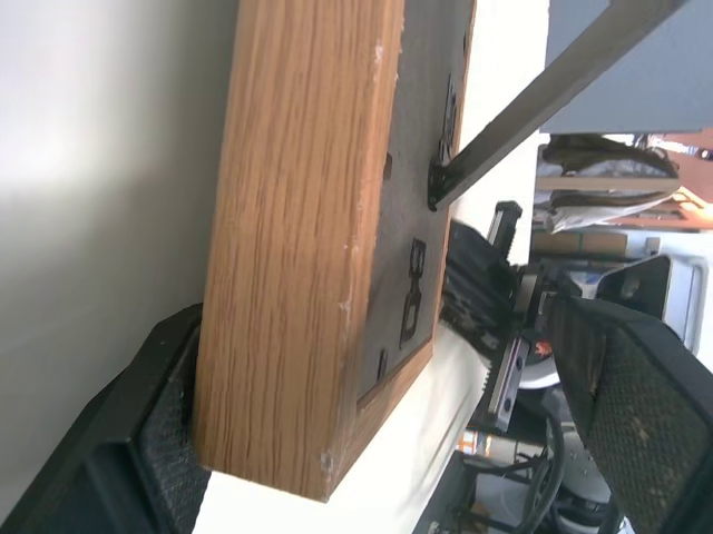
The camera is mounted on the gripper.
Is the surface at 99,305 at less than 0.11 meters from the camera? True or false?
true
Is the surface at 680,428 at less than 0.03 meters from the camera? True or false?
false
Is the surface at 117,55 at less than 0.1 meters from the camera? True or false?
true
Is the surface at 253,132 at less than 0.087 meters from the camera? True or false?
true
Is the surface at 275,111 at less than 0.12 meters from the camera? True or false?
true
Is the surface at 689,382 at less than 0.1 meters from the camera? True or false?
true
